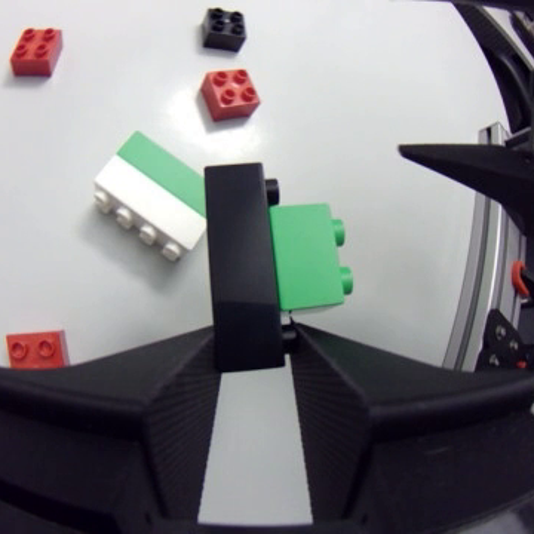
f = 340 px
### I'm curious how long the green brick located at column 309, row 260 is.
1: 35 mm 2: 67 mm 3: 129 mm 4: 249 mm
1: 35 mm

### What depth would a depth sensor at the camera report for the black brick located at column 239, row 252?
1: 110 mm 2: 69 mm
1: 110 mm

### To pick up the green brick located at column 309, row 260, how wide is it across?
21 mm

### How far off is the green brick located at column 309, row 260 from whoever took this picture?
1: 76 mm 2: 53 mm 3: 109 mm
3: 109 mm

